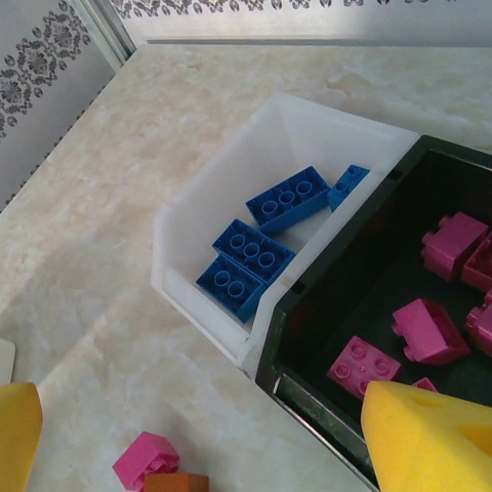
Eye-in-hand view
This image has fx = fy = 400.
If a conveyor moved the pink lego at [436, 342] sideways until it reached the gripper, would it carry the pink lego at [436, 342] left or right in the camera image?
Left

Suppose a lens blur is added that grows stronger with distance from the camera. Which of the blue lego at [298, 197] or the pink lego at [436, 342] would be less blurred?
The pink lego

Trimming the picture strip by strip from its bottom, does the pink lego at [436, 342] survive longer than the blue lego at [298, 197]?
No

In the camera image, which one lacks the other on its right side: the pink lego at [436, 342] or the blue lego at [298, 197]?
The pink lego

